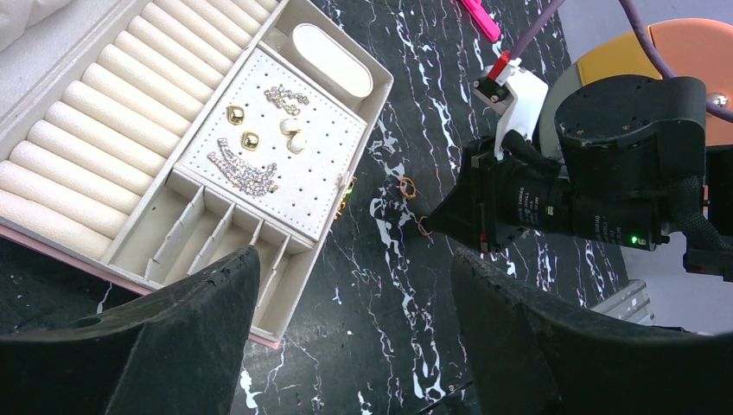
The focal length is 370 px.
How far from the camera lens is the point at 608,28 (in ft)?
2.196

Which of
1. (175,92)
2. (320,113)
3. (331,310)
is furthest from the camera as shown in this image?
(331,310)

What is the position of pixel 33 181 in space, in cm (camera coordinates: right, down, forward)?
(-15.9, -1.5, 18.0)

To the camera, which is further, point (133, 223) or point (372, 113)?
point (372, 113)

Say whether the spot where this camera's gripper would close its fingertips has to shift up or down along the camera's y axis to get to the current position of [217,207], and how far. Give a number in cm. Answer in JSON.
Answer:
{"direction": "up", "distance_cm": 2.0}

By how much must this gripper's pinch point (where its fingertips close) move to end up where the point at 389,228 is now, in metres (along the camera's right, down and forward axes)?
(0.033, 0.000, 0.236)

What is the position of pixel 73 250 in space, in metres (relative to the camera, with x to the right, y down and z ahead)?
(-0.131, 0.018, 0.168)

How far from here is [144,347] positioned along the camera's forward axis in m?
0.069

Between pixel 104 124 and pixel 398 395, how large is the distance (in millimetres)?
325

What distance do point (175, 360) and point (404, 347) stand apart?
1.042 ft

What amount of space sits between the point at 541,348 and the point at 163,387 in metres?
0.078

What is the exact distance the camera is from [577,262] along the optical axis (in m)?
0.583

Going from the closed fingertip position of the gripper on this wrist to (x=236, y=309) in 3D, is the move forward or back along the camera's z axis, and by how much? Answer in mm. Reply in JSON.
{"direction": "back", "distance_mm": 30}

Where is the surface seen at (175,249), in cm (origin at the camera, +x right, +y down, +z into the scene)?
(-10.3, 2.1, 20.7)

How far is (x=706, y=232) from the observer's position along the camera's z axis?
21.7cm

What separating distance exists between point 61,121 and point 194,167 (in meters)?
0.067

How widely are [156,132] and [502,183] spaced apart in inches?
9.98

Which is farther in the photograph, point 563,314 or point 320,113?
point 320,113

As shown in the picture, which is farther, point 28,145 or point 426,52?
point 426,52

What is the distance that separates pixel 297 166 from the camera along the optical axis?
0.825ft

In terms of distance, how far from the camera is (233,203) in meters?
0.222

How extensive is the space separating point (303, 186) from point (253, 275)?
118 millimetres

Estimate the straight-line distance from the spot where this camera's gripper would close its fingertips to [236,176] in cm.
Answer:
11.3

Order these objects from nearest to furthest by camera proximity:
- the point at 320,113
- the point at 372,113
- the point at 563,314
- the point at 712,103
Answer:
the point at 563,314 → the point at 320,113 → the point at 372,113 → the point at 712,103

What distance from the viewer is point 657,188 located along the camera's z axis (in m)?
0.226

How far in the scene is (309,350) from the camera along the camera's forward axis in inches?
12.39

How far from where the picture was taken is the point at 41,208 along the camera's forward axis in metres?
0.178
